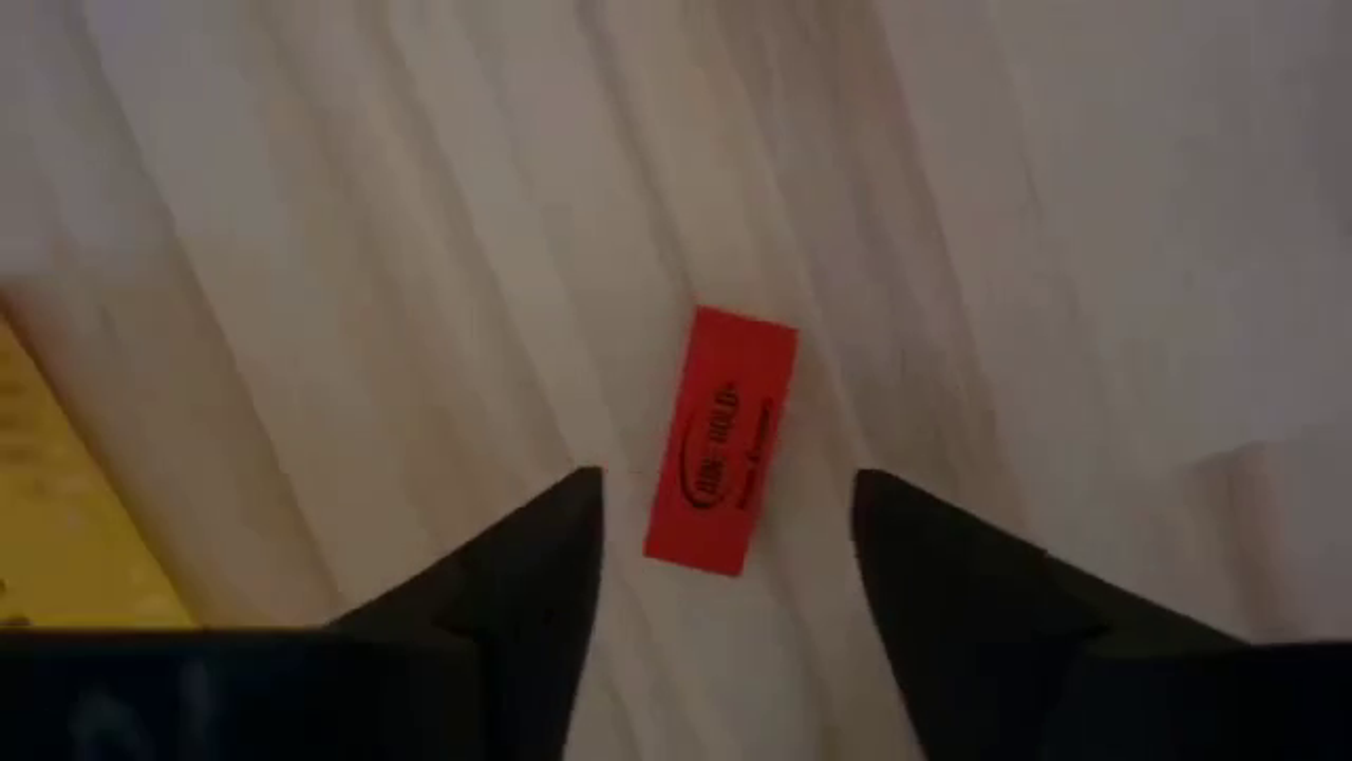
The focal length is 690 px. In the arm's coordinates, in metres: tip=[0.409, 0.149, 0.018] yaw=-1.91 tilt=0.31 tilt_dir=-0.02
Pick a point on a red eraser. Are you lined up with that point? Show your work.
Red eraser: pixel (721, 440)
Going straight down, the gripper lands at: (745, 481)
Error right in the picture: about -0.004 m
Error up in the picture: about 0.008 m
Picture right, in the arm's axes = (cos(yaw), sin(yaw)) = (cos(-1.91), sin(-1.91)) = (-0.333, -0.943)
Picture up, in the arm's axes = (-sin(yaw), cos(yaw)) = (0.943, -0.333)
Move = error right * picture right + error up * picture up = -0.004 * (-0.333, -0.943) + 0.008 * (0.943, -0.333) = (0.009, 0.001) m
New position = tip + move = (0.409, 0.149) + (0.009, 0.001) = (0.418, 0.150) m
Distance to move = sqrt(0.009^2 + 0.001^2) = 0.009 m
Lined up (within 0.02 m)? 0.009 < 0.02, so yes
